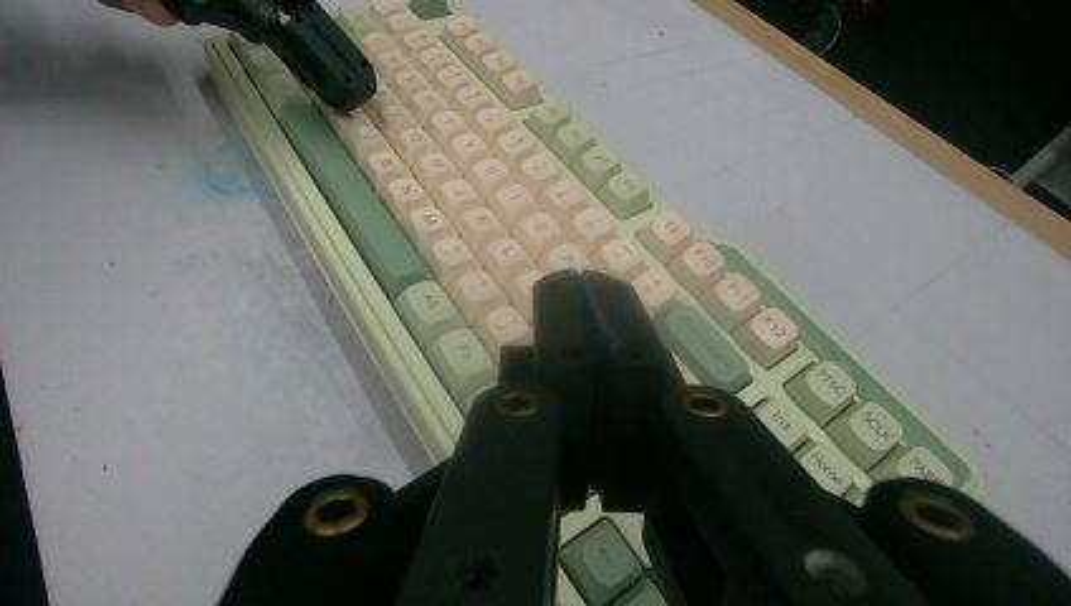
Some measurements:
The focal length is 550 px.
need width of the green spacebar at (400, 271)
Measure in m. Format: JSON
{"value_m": 0.017}
